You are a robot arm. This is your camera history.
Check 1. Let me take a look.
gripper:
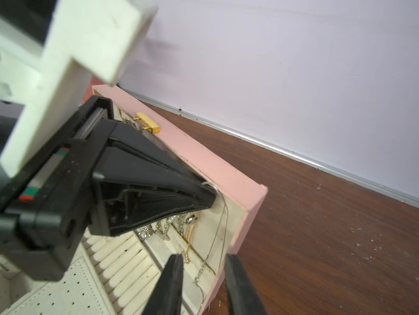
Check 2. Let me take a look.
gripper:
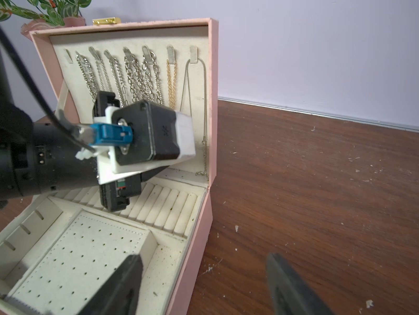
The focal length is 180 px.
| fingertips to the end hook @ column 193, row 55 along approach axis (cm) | 14 |
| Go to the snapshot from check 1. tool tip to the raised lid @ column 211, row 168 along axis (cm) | 5 |
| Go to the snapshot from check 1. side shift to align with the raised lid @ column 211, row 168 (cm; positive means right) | 1 |
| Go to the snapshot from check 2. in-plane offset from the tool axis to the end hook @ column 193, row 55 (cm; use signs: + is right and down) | [-1, -9] |
